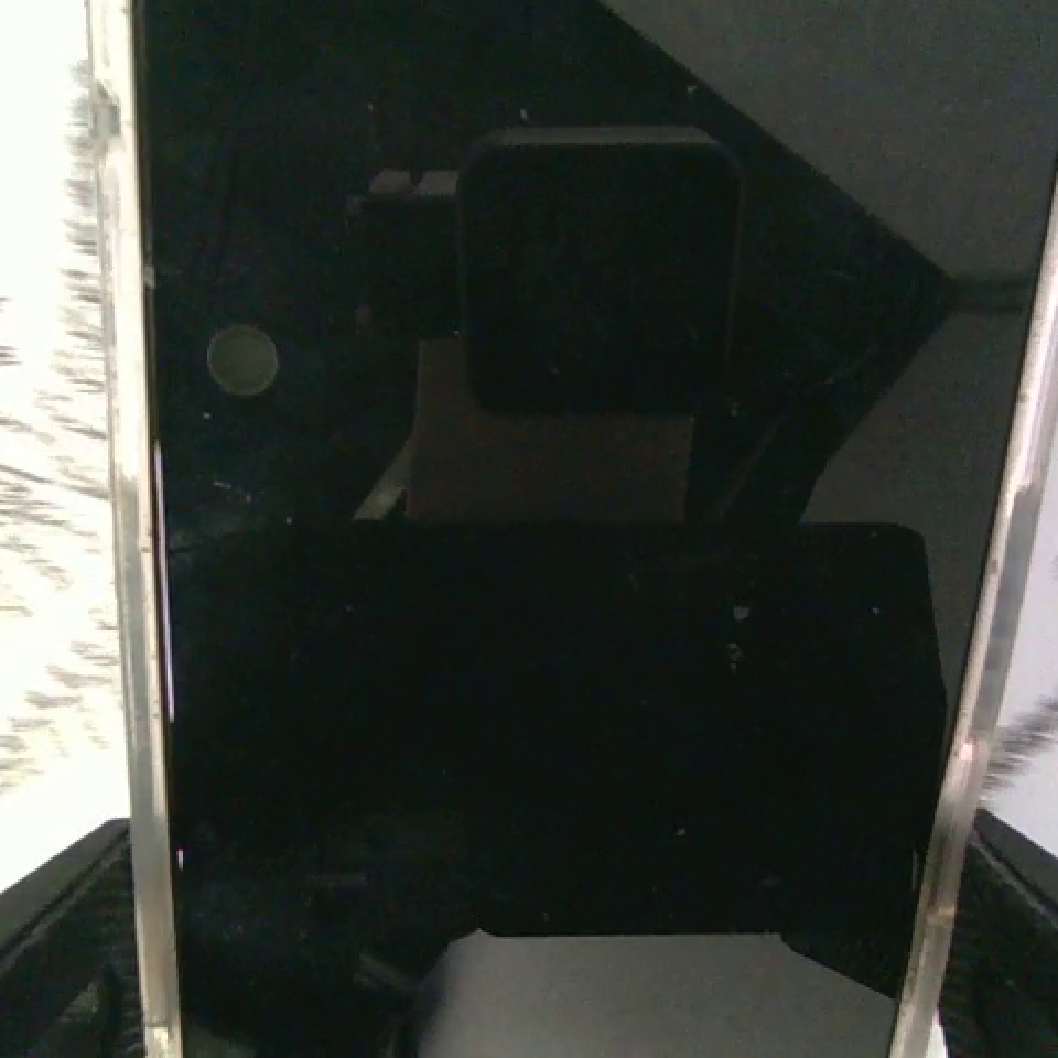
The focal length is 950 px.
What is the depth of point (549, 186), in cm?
7.3
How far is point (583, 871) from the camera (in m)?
0.085
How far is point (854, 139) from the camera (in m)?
0.073
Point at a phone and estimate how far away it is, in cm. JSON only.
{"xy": [585, 380], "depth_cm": 7.6}
